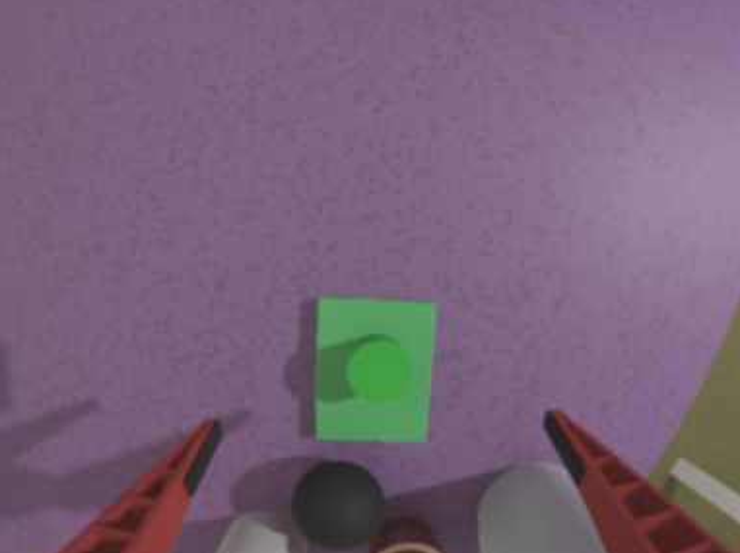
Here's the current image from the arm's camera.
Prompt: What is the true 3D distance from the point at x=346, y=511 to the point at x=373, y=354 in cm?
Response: 6.5 centimetres

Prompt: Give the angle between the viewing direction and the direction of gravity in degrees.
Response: 2 degrees

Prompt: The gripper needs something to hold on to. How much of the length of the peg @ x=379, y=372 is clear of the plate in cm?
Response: 1.8 centimetres

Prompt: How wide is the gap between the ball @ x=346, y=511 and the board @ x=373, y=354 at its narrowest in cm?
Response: 1.0 centimetres

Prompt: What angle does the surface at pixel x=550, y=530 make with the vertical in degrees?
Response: 4 degrees

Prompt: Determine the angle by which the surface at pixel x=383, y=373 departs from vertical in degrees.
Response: 90 degrees

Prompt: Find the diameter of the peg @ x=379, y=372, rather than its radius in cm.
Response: 2.5 centimetres

